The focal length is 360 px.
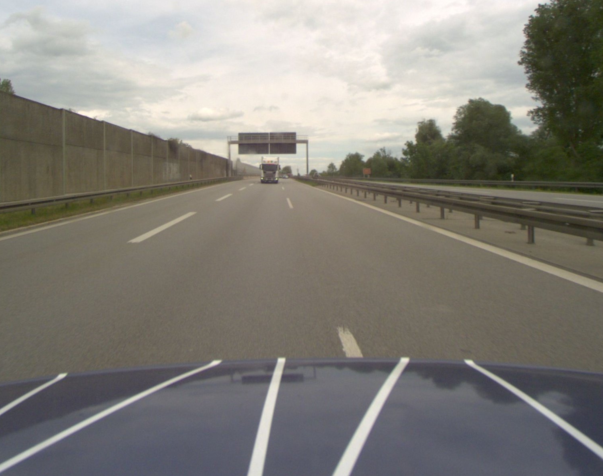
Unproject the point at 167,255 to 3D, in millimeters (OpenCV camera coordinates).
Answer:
(-2787, 328, 7513)

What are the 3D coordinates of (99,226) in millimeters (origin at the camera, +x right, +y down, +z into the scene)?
(-6542, -382, 11477)

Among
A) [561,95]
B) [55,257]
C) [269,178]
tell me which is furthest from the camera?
[561,95]

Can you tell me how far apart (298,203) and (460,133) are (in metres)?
59.2

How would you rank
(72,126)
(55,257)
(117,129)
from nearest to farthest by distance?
1. (55,257)
2. (72,126)
3. (117,129)

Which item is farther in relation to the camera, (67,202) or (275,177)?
(275,177)

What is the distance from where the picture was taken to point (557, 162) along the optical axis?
56.2 m

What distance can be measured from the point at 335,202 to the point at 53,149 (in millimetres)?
13297

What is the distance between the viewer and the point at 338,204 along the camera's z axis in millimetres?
17849

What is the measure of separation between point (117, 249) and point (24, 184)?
879 centimetres

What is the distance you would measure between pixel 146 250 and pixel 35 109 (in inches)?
423

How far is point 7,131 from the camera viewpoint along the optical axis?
483 inches

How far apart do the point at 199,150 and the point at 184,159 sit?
294 inches

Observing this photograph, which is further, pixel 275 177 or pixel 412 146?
pixel 412 146

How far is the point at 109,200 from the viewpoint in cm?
1823

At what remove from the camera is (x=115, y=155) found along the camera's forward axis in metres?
21.0

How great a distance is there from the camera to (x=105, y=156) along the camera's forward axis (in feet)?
64.3

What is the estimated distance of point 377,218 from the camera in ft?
41.3

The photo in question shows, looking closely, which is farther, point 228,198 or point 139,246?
point 228,198

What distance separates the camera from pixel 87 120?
17.6 meters

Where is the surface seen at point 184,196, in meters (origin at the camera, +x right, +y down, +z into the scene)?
(-8.01, -2.86, 24.17)

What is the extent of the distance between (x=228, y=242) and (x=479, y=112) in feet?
222

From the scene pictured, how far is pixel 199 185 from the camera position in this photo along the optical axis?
37.6m
